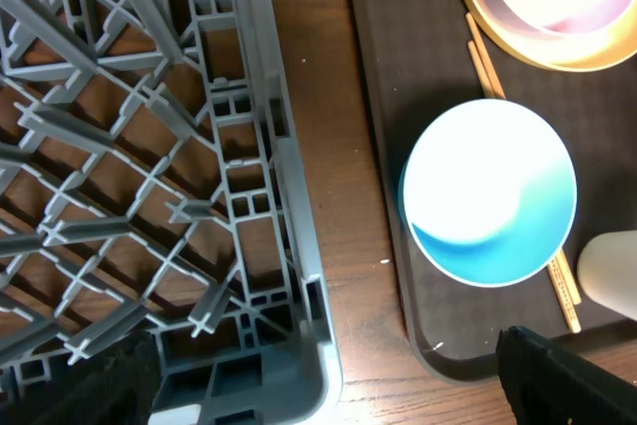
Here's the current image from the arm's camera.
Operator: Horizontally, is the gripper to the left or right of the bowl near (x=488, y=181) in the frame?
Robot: left
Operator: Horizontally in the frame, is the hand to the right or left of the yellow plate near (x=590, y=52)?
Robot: left
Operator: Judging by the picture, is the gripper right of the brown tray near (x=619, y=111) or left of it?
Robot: left
